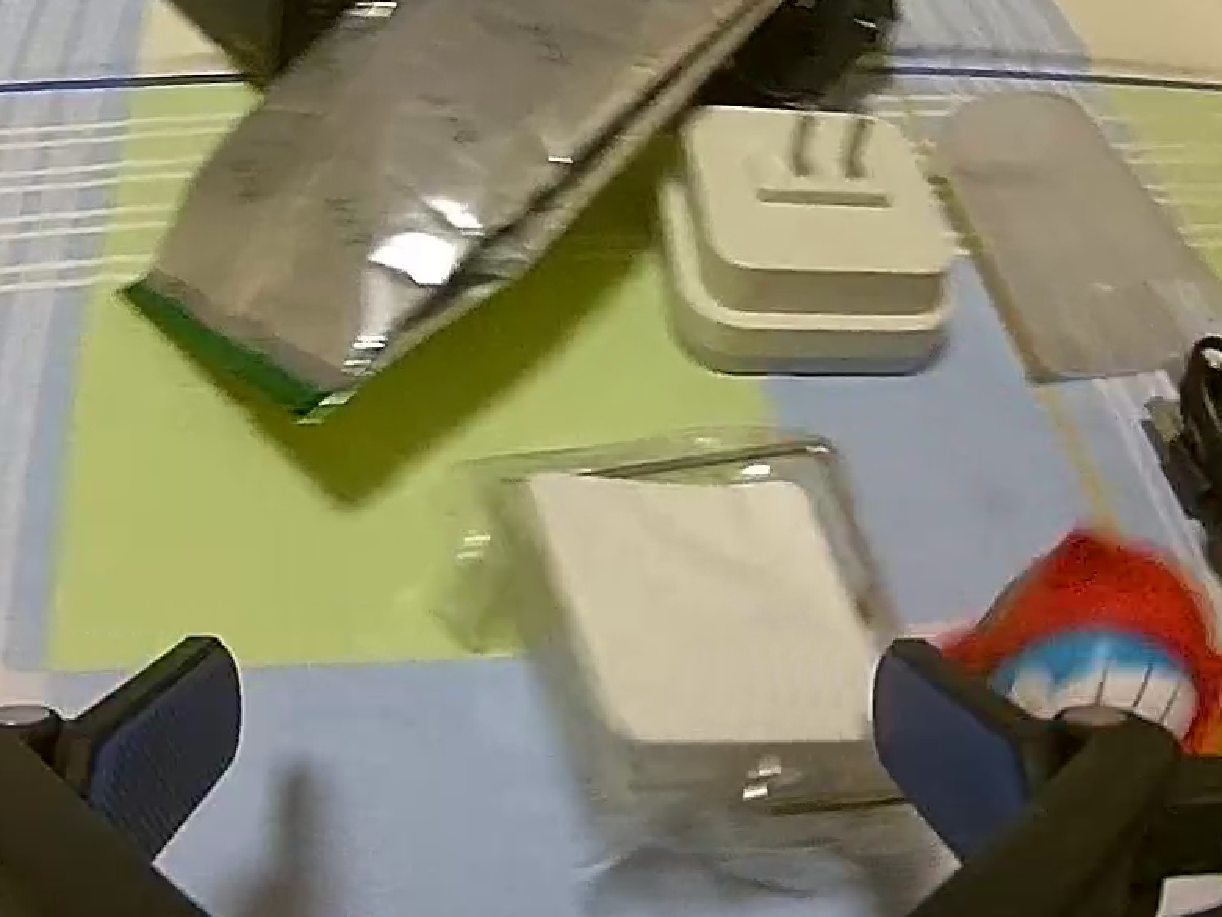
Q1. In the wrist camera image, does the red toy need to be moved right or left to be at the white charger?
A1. left

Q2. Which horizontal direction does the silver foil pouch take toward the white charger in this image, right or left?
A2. right

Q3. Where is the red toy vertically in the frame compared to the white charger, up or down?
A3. down

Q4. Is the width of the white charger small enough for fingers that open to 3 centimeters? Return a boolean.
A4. false

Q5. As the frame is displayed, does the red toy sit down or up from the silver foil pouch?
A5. down

